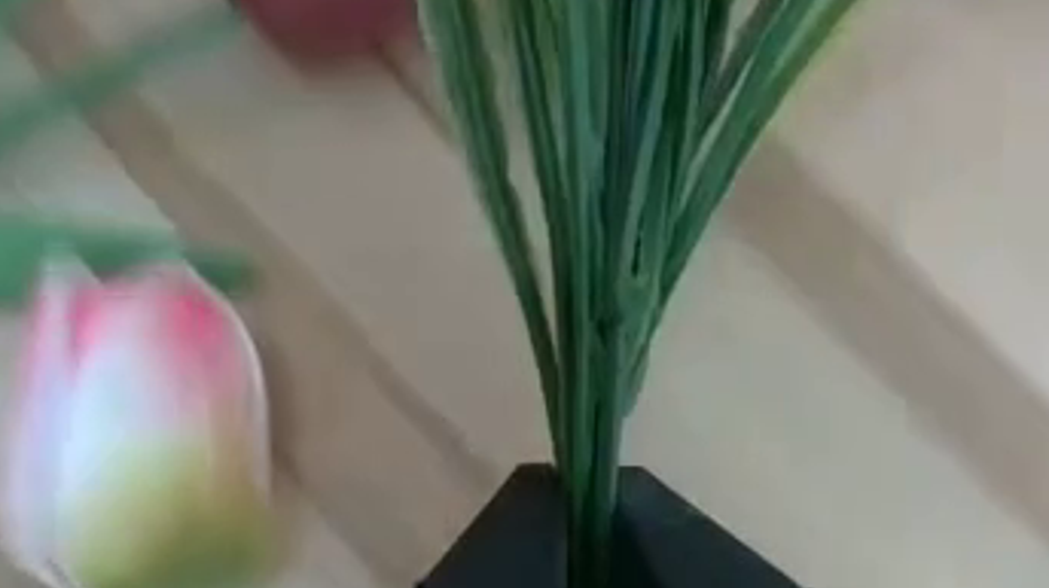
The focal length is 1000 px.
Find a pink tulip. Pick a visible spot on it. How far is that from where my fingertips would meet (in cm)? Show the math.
Where the fingertips would meet: at (608, 519), depth ≈ 10.9 cm
Pink tulip: at (135, 431), depth ≈ 12.7 cm
Forward = object depth − fingertip depth = 12.7 − 10.9 = 1.8 cm
Right of the fingertips ≈ -5.8 cm
Down from the fingertips ≈ -0.8 cm
Total distance = √(forward² + right² + down²) = √(1.8² + (-5.8)² + (-0.8)²) = 6.1 cm
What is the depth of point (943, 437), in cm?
16.1
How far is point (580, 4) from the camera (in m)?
0.10
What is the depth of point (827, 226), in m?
0.17
